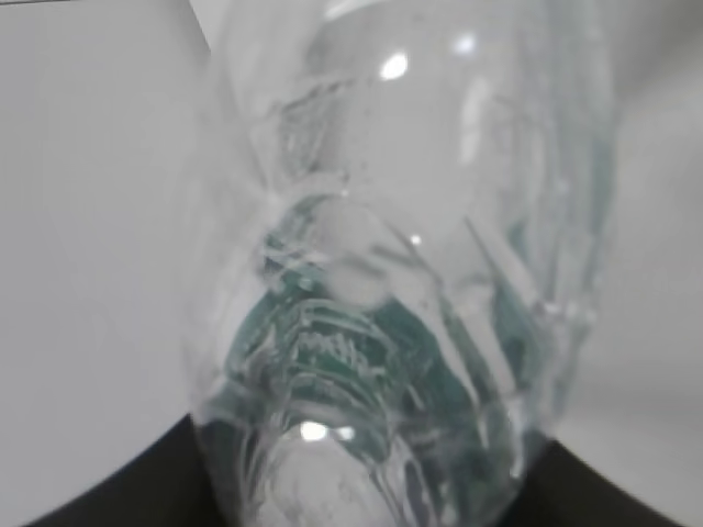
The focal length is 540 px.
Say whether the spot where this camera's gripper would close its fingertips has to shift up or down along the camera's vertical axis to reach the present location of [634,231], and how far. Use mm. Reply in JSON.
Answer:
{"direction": "up", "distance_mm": 40}

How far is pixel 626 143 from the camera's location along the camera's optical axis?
0.22 m

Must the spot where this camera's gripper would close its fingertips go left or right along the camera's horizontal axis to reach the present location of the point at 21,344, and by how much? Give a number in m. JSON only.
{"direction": "left", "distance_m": 0.212}

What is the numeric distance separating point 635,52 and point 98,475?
1.254 feet

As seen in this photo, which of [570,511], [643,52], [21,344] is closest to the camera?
[570,511]

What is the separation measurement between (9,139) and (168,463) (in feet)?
1.11

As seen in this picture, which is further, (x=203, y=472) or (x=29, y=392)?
(x=29, y=392)

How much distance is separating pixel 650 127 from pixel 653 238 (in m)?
0.04

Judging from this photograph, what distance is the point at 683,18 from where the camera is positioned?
190 millimetres

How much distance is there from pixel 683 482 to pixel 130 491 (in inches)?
9.61

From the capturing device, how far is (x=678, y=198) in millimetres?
207

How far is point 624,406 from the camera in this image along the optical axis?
24.7 cm

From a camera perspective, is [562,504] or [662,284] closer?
[562,504]

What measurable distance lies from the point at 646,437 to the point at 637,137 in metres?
0.13

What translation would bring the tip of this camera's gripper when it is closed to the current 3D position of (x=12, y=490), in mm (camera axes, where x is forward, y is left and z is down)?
(216, 215, 118)

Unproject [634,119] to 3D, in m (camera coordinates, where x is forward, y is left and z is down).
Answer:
(0.215, -0.110, -0.051)

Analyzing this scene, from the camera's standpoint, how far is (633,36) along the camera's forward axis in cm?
20.7

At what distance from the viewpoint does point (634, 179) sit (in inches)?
8.68

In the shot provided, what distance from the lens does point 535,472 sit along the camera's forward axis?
8.0 centimetres

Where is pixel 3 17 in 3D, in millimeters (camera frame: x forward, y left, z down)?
(339, 219, -145)

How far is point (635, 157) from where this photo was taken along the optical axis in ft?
0.72

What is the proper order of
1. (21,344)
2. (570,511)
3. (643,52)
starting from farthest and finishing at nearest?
(21,344) → (643,52) → (570,511)

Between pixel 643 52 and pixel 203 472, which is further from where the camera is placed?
pixel 643 52

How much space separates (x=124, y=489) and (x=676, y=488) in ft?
0.81

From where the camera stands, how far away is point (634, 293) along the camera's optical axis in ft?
0.76

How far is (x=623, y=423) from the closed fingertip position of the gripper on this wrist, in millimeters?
183

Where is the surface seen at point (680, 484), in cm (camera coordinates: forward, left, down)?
(23.4, -14.0, 10.2)
